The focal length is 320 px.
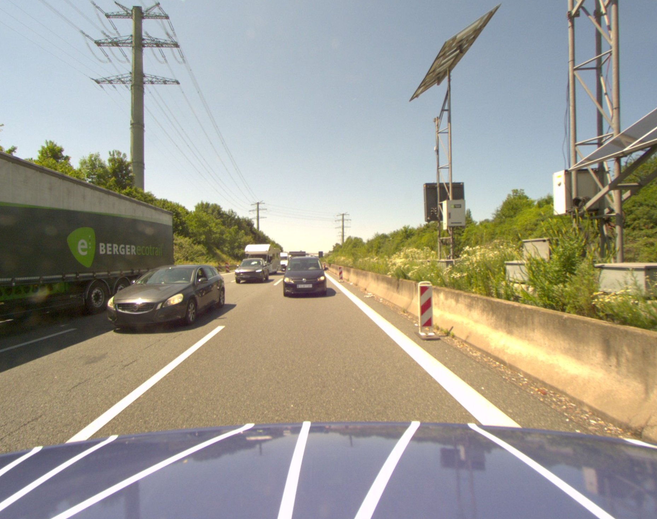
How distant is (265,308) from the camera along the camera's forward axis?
1075 cm

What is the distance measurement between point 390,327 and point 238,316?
14.6 feet

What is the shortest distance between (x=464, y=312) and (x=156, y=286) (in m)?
8.02

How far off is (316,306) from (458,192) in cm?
560

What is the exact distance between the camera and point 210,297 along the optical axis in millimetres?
8970

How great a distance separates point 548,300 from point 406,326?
3.71m

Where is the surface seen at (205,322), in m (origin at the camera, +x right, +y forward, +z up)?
(-3.34, 8.46, -1.71)

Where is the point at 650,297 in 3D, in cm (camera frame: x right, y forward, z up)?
(303, 327, -37)

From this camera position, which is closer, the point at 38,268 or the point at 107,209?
the point at 38,268

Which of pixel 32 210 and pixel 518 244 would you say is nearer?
pixel 32 210

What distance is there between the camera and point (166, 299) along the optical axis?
276 inches

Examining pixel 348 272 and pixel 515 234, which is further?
pixel 515 234

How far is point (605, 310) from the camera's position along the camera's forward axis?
3636 mm

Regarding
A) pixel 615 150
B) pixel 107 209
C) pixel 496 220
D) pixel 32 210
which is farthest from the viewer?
pixel 496 220

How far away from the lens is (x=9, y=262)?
636 cm

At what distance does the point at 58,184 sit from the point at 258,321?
20.4ft

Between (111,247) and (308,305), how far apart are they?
672 cm

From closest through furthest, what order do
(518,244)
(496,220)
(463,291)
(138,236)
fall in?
1. (463,291)
2. (138,236)
3. (518,244)
4. (496,220)

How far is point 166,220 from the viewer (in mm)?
14138

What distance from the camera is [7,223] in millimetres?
6340

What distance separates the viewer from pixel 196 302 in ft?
25.8

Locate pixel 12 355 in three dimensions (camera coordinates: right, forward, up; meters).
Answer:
(-5.88, 5.58, -1.79)

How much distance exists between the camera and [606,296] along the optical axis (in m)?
3.61
